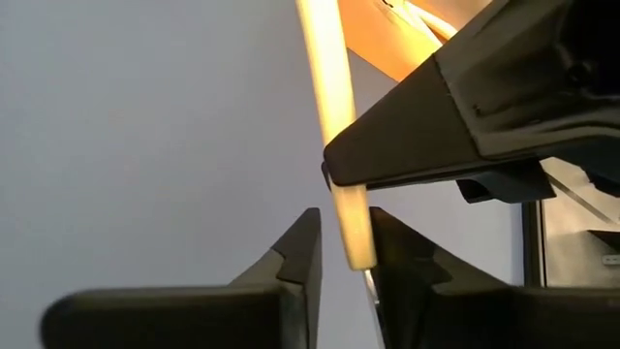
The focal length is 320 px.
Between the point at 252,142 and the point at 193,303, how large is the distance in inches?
8.85

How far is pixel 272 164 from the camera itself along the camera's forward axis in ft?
0.846

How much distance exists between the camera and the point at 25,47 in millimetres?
193

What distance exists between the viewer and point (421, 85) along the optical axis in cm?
8.7

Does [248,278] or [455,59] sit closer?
[248,278]

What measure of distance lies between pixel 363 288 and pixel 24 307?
0.731 feet

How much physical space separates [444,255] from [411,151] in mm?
30

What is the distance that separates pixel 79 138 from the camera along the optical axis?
0.636 feet

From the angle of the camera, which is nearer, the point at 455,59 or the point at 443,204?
the point at 455,59

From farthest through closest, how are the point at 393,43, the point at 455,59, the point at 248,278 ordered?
the point at 393,43, the point at 455,59, the point at 248,278

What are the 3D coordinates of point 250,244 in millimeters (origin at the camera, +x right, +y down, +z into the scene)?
(-43, 53, 230)

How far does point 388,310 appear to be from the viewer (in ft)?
0.268

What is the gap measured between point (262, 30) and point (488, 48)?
248 millimetres

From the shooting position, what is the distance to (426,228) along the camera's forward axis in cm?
32.9

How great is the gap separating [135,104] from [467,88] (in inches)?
8.33

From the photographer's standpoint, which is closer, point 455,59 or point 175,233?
point 455,59

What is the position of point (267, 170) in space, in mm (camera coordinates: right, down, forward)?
(-33, -2, 254)

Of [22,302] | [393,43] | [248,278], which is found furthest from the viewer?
[393,43]

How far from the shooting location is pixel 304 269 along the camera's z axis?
0.222 feet

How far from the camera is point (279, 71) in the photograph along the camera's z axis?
0.287 meters

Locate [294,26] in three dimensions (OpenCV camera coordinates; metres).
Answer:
(-0.015, -0.145, 0.312)

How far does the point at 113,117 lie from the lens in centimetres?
20.7

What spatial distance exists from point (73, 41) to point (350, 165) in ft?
0.725
